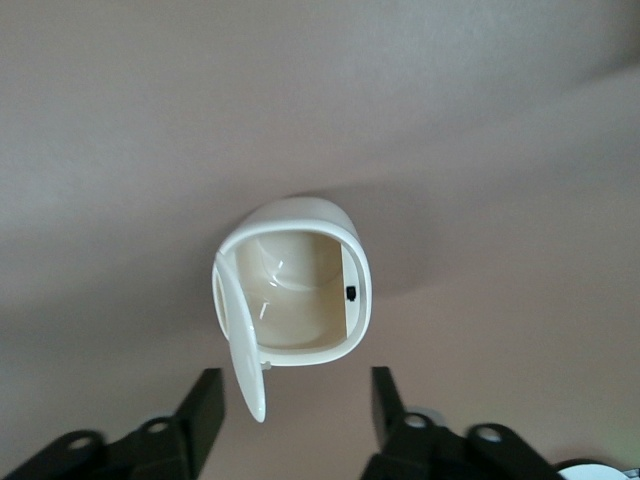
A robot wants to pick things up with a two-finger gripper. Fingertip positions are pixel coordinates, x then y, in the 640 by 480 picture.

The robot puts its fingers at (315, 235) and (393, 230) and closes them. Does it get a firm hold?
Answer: No

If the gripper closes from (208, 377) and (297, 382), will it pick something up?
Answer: Yes

